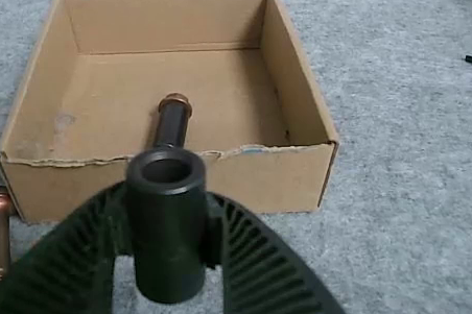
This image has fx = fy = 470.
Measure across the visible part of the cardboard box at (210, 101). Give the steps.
True span ~ 15.4 cm
Opposite edges: (12, 110), (320, 97)
Apparent span = sqrt((320 - 12)**2 + (110 - 97)**2) = 308 px
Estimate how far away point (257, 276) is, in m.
0.092
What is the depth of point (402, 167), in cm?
27.3
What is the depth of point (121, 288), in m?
0.214
